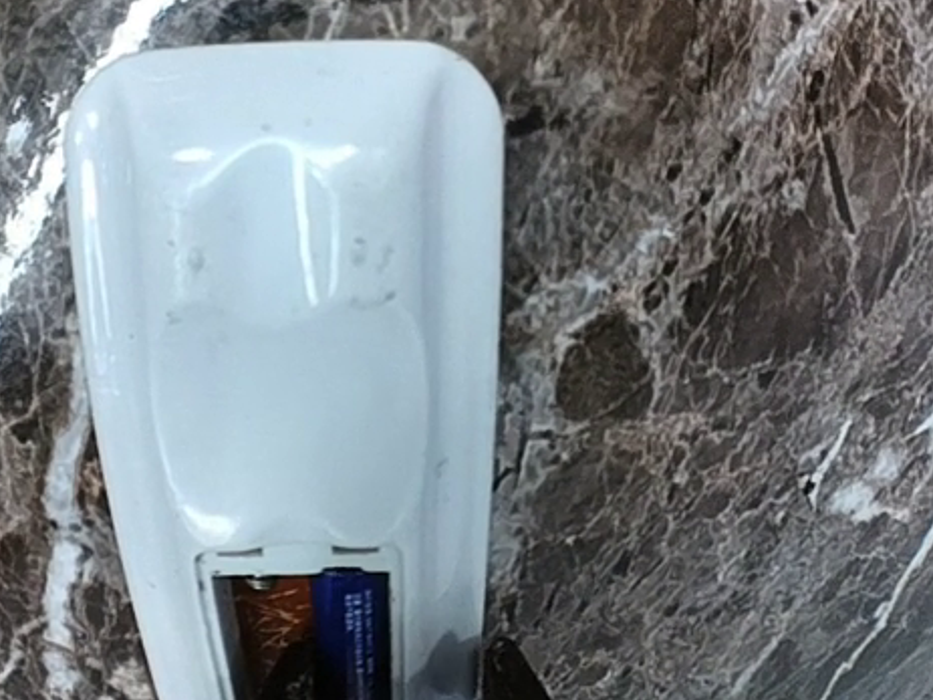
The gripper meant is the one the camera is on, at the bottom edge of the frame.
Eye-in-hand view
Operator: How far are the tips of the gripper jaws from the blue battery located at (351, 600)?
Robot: ~2.3 centimetres.
